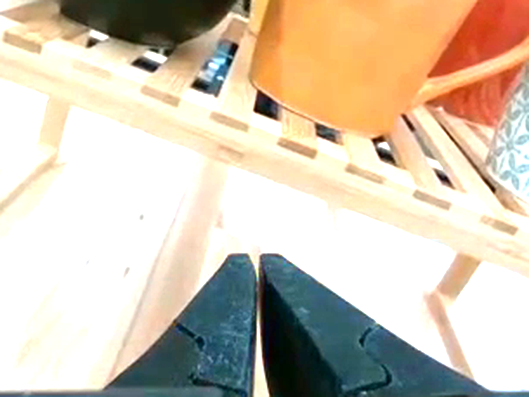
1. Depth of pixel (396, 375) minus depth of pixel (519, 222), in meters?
-0.170
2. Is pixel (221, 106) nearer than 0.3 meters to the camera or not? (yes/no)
yes
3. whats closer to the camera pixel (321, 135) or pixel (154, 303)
pixel (321, 135)
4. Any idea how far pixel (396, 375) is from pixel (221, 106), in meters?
0.166
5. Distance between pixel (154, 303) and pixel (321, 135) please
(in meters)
0.192
